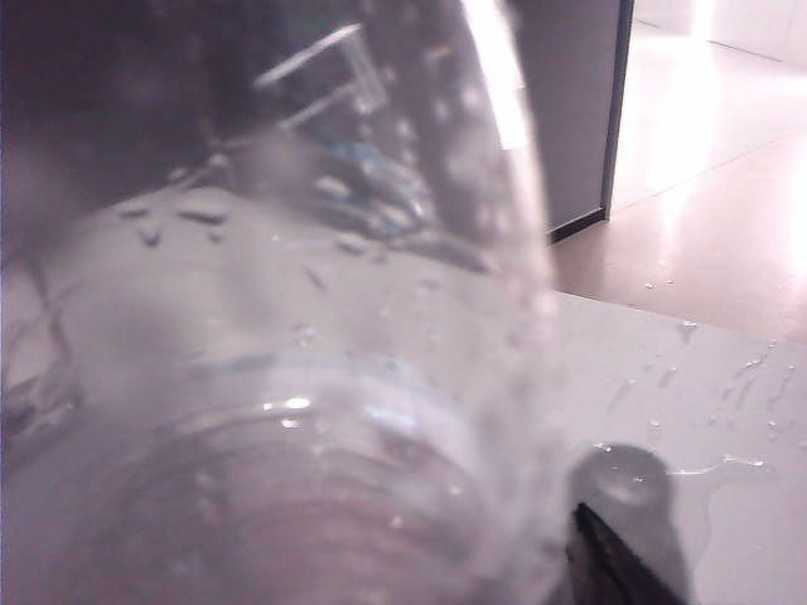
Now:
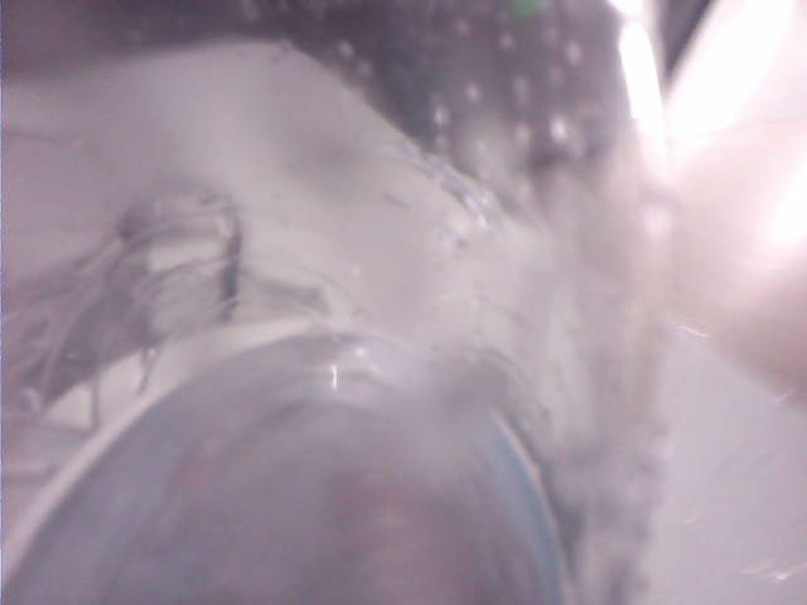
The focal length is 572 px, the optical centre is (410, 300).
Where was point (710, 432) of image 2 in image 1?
[606, 373]
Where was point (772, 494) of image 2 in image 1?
[680, 411]
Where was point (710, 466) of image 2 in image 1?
[608, 402]
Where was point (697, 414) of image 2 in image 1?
[592, 361]
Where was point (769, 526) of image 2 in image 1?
[680, 439]
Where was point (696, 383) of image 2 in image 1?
[590, 337]
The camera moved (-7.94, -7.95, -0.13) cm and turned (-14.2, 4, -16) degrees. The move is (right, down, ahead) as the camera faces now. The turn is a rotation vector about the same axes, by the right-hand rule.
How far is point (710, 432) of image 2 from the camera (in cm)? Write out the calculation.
Same point in image 1: (606, 373)
Lens distortion: small
With the camera's turn undone = (606, 373) rotated by (14.2, -4, 16) degrees = (553, 277)
Parallax in x = 553 − 710 = -157 px
Pixels from centre = 553 − 410 = 143 px
Depth = (focal length × move right − pixels from centre × move ahead) / parallax = (572 × (-7.94) − 143 × (-0.13)) / (-157) = (-4541.68 − (-18.59)) / (-157) = -4523.09 / (-157) = 28.8 cm
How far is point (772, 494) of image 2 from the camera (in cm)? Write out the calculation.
Same point in image 1: (680, 411)
Lens distortion: small
With the camera's turn undone = (680, 411) rotated by (14.2, -4, 16) degrees = (606, 329)
Parallax in x = 606 − 772 = -166 px
Pixels from centre = 606 − 410 = 196 px
Depth = (focal length × move right − pixels from centre × move ahead) / parallax = (572 × (-7.94) − 196 × (-0.13)) / (-166) = (-4541.68 − (-25.48)) / (-166) = -4516.2 / (-166) = 27.2 cm
